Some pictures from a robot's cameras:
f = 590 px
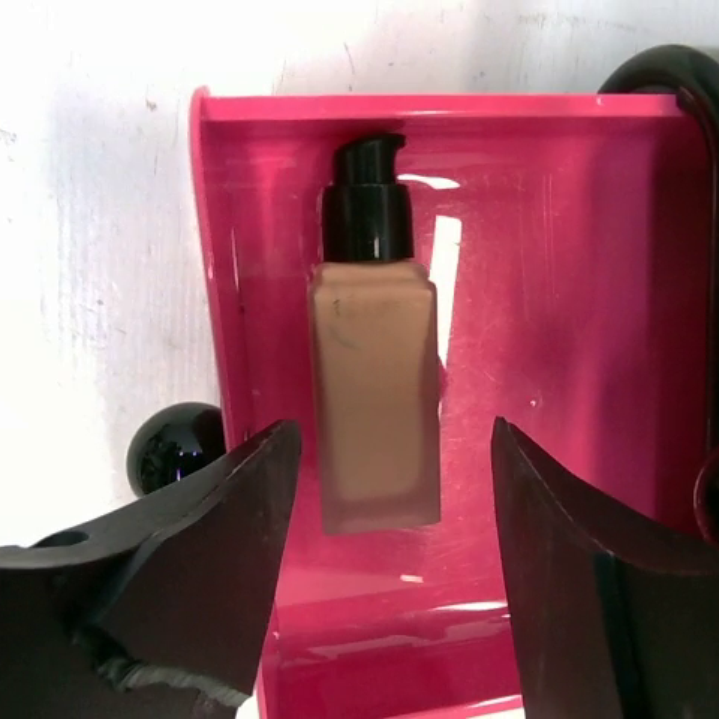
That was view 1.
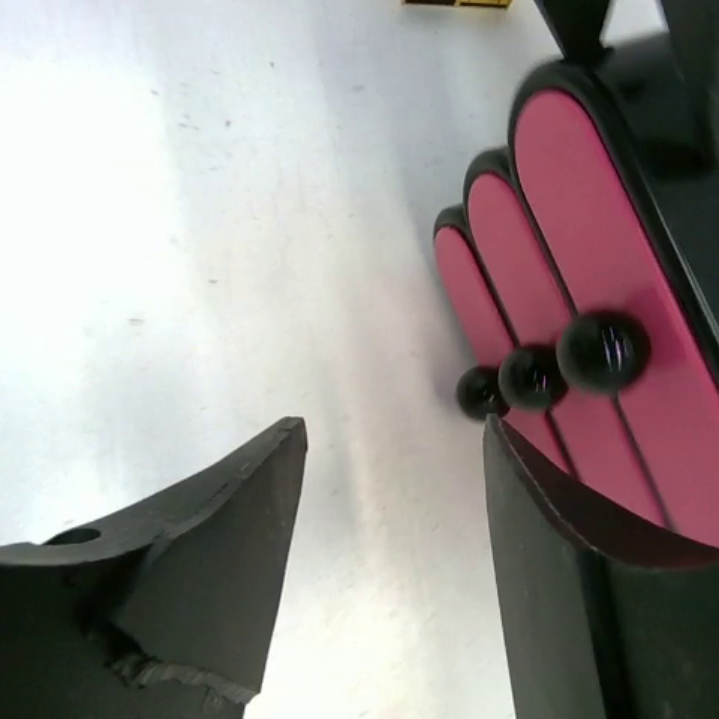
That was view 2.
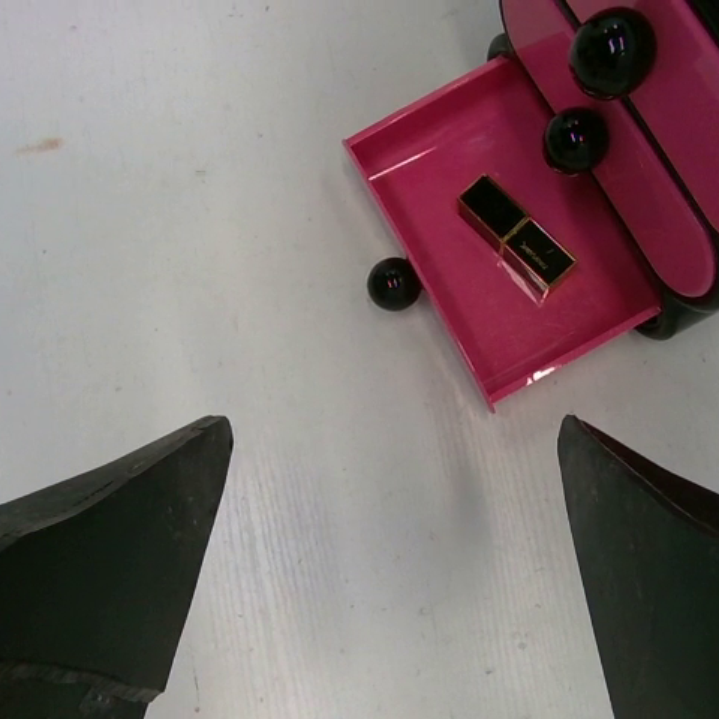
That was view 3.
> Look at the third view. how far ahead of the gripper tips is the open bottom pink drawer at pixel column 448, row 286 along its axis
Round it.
0.17 meters.
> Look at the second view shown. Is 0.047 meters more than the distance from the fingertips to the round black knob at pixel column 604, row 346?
Nope.
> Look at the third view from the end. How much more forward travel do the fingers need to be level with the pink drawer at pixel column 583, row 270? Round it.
0.06 meters.
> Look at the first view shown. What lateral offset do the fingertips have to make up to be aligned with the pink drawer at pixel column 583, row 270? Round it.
Right 0.06 meters.
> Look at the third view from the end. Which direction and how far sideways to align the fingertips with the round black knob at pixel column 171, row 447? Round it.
Left 0.05 meters.
